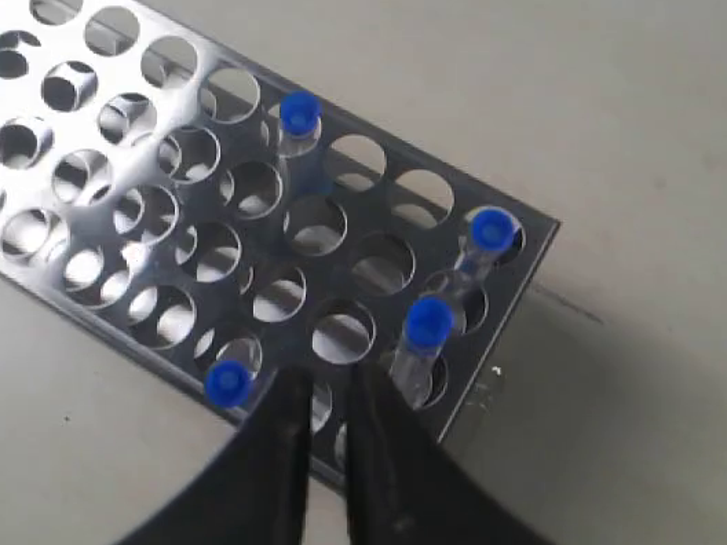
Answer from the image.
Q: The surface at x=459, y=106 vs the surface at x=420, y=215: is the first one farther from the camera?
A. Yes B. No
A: A
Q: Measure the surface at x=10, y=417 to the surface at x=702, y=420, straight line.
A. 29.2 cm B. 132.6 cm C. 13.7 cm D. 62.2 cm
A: A
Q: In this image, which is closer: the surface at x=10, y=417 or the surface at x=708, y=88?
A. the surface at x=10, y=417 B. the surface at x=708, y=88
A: A
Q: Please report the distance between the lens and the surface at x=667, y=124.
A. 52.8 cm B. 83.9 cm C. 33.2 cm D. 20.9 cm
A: C
